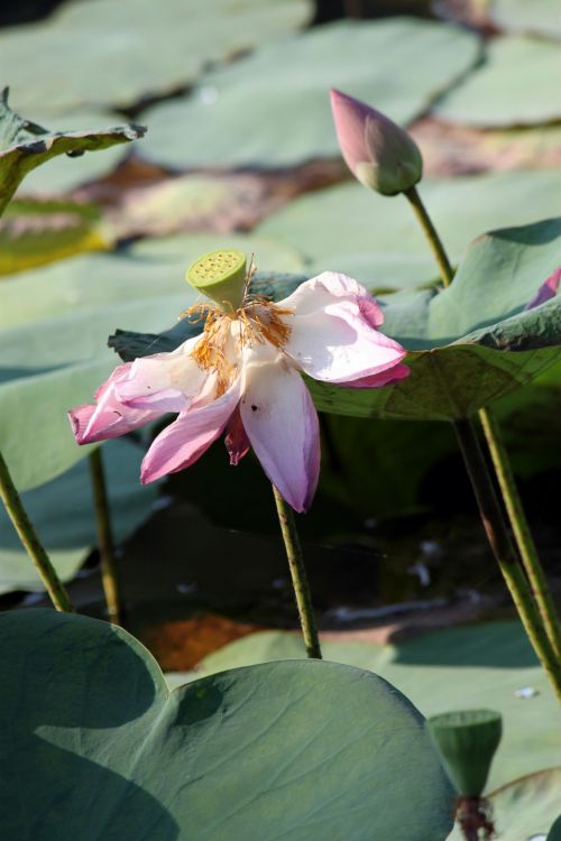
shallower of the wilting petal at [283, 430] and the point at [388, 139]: The wilting petal at [283, 430]
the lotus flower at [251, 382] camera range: 110cm
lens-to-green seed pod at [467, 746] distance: 121cm
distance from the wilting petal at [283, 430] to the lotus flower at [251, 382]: 4cm
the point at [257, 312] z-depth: 113cm
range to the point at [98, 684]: 111cm
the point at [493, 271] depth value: 133cm
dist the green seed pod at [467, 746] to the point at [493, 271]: 35cm
